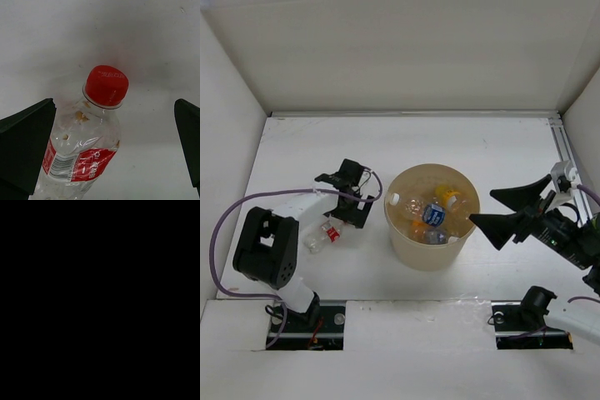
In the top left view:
**Question:** Looking down from my wrist, is the bottle at (x=85, y=145) off to my left?
**Answer:** yes

